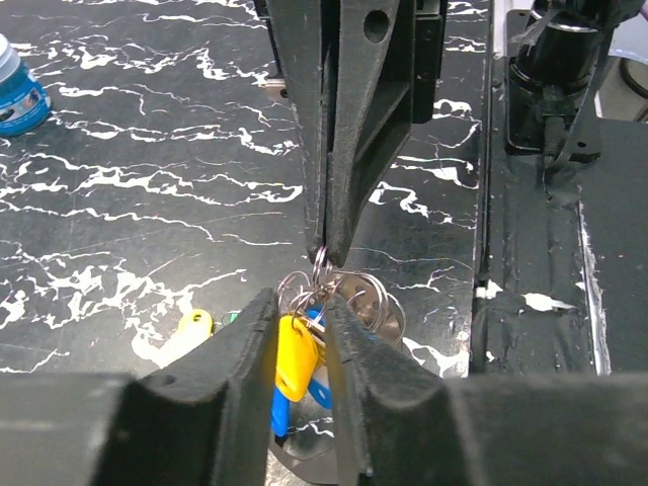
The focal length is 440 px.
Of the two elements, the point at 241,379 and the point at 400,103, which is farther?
the point at 400,103

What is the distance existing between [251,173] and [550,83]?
0.27 metres

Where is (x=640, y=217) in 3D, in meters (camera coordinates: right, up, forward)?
(0.224, 0.018, 0.316)

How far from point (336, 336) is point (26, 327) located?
11.58 inches

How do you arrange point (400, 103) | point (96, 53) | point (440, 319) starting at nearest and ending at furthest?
point (400, 103) < point (440, 319) < point (96, 53)

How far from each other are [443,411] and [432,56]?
0.556ft

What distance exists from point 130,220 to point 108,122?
0.13 metres

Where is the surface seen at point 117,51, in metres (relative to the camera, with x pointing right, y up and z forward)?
(-0.233, 0.217, 0.485)

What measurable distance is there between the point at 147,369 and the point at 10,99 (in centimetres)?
29.9

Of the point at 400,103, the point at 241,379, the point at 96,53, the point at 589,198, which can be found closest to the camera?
the point at 241,379

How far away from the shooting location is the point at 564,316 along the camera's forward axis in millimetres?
282

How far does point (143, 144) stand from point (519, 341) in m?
0.35

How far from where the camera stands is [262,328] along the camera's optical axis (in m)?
0.10

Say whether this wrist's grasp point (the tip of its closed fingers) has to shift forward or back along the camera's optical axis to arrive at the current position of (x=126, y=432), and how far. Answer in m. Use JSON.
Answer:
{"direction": "back", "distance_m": 0.118}

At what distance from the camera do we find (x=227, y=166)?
1.218 ft

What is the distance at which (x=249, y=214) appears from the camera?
0.34 m

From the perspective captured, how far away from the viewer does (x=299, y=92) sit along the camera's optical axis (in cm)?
14.9

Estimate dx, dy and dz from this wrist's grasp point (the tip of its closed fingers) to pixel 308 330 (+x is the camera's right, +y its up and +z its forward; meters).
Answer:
(0.002, -0.014, 0.015)

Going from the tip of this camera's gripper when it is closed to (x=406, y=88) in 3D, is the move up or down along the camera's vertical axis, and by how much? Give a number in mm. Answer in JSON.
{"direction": "up", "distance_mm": 80}

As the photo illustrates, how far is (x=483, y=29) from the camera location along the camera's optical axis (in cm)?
45.4

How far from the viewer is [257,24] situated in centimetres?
49.1

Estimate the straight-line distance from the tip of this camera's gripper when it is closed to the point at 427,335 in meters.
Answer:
0.15

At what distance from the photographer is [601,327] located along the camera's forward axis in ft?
0.89

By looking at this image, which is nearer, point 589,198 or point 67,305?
point 67,305

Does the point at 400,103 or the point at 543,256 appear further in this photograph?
the point at 543,256

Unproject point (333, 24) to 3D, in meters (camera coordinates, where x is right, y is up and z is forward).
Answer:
(0.003, 0.072, 0.145)

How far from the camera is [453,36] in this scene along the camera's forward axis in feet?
1.48
